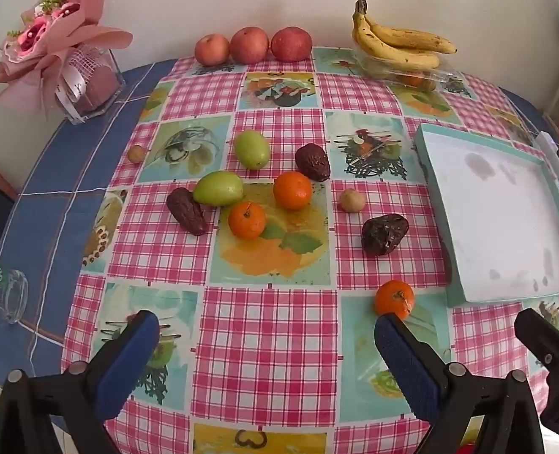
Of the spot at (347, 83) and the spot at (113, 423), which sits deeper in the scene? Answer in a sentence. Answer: The spot at (347, 83) is the more distant one.
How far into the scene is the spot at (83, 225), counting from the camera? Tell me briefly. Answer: Maybe 27.0 centimeters.
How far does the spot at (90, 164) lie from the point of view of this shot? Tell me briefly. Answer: 32.4 centimeters from the camera.
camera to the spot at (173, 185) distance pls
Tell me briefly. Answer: Around 28.9 centimeters.
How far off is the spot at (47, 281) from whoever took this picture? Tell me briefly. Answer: 23.3 centimeters, roughly.
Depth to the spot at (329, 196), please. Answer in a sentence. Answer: It's about 27.3 centimeters away.
